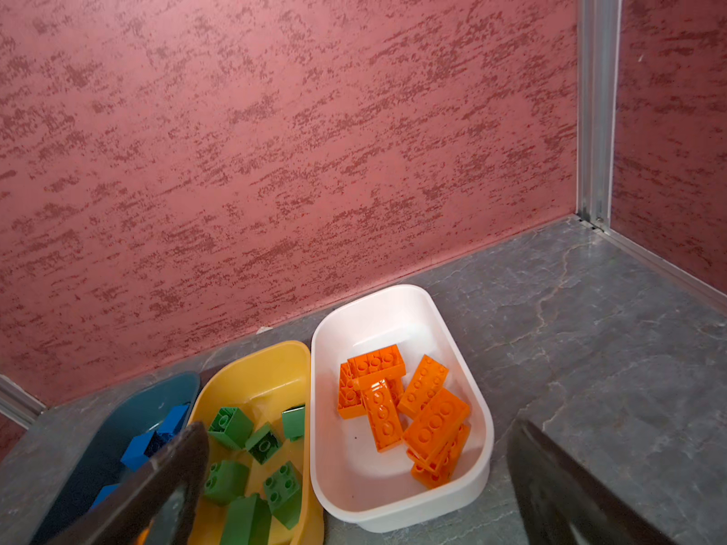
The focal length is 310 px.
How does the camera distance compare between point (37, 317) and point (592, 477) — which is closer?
point (592, 477)

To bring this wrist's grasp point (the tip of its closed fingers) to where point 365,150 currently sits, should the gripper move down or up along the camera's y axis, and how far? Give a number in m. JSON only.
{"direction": "up", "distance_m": 0.220}

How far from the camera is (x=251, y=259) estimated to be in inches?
21.04

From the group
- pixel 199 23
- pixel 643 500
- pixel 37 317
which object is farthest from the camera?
pixel 37 317

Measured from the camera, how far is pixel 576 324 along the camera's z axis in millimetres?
365

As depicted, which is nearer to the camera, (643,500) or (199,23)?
(643,500)

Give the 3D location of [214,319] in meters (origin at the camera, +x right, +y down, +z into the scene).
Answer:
(-0.295, 0.087, 0.597)

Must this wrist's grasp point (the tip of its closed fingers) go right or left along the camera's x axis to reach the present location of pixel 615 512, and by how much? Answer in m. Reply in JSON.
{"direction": "right", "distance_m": 0.052}

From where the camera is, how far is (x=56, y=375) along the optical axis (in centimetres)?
63.7

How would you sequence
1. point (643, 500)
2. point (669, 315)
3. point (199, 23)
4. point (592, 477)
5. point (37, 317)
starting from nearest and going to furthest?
point (592, 477) → point (643, 500) → point (669, 315) → point (199, 23) → point (37, 317)

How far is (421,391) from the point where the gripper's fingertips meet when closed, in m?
0.263

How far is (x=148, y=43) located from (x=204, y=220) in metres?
0.224

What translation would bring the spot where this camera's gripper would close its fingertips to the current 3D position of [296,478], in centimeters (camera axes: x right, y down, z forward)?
(-6.2, 13.9, 20.5)

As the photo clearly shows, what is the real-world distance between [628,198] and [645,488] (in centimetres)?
39.1

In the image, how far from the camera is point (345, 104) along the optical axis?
0.424 meters

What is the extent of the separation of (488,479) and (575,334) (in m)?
0.182

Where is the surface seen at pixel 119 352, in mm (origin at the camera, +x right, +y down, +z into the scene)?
(-505, 154, 620)

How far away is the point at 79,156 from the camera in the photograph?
423mm

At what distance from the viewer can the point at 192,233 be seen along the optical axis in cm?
49.8

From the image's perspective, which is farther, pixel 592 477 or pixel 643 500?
pixel 643 500

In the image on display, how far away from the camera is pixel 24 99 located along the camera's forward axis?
15.05 inches

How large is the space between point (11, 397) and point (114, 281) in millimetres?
399

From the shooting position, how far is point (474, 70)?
0.422 metres

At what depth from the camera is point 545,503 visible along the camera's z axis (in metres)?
0.080

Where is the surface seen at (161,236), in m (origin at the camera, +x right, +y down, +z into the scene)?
(-0.337, -0.056, 0.497)

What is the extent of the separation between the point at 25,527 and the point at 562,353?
2.440 ft

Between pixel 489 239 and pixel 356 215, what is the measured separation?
9.74 inches
